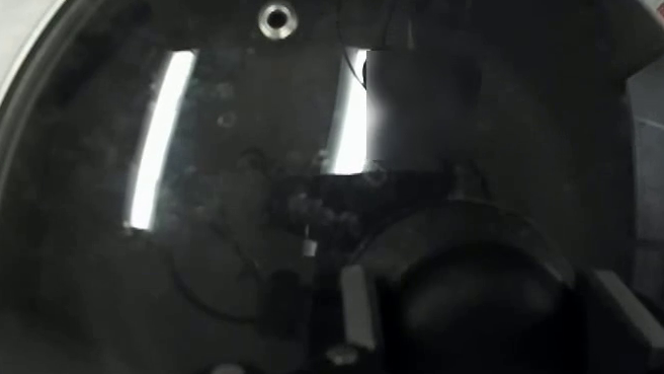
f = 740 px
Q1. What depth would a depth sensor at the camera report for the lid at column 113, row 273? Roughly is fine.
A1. Roughly 211mm

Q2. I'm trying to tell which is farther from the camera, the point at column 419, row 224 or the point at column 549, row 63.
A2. The point at column 549, row 63

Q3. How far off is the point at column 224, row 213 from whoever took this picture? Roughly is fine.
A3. Roughly 211mm

